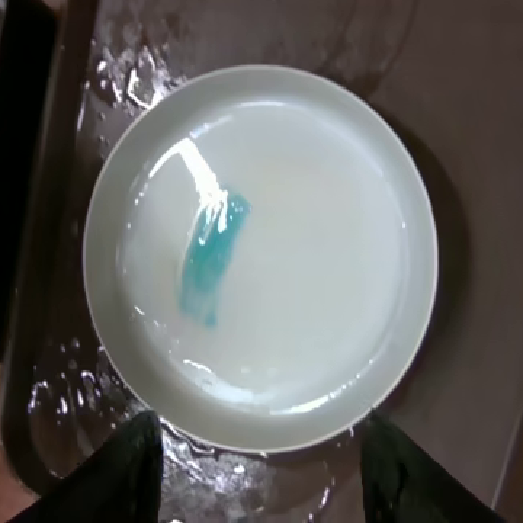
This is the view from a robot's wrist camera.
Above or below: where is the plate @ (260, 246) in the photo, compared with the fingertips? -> above
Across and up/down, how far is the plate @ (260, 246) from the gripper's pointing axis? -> 0.001 meters left / 0.023 meters down
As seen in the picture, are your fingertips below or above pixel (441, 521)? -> above
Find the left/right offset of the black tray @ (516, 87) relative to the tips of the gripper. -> 0.109 meters right
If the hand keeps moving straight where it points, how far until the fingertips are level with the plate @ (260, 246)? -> 0.152 meters
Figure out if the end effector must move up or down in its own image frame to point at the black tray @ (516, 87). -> up
